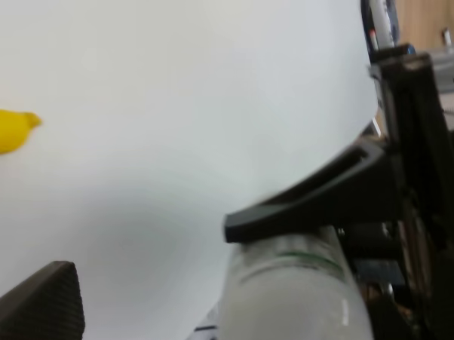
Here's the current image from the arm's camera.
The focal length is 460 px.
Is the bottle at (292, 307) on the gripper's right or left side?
right
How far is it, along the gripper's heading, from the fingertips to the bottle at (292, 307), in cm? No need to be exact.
around 2 centimetres
